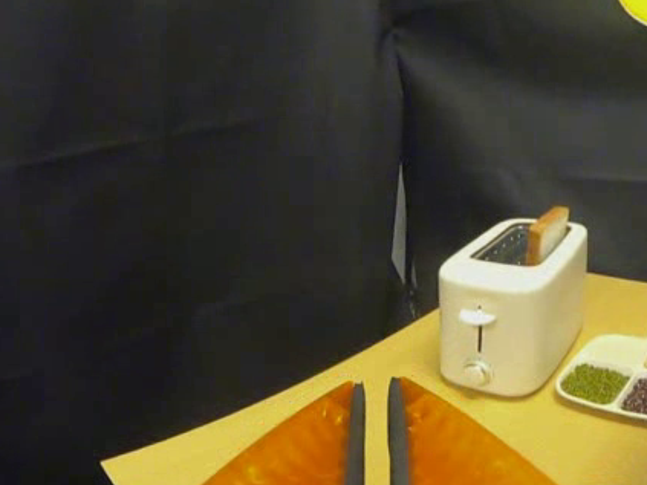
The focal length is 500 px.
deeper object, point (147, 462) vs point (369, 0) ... Point (369, 0)
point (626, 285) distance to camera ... 64 centimeters
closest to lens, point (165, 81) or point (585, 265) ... Point (585, 265)
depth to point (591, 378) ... 46 centimeters
